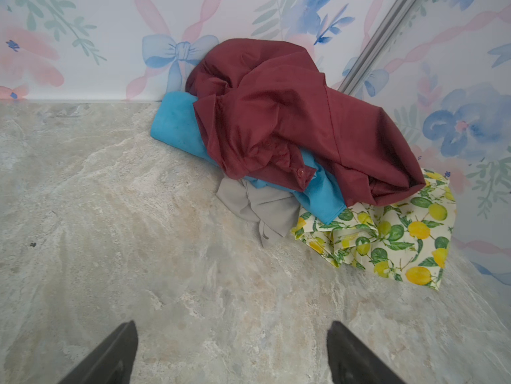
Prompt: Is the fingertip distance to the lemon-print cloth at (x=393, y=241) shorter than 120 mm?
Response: No

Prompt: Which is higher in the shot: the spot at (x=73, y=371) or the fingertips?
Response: The fingertips

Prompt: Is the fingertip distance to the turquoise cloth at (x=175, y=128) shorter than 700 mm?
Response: Yes

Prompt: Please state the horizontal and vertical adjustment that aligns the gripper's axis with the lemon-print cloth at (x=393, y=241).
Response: 215 mm right, then 82 mm down

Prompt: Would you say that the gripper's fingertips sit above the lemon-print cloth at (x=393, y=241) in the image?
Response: No

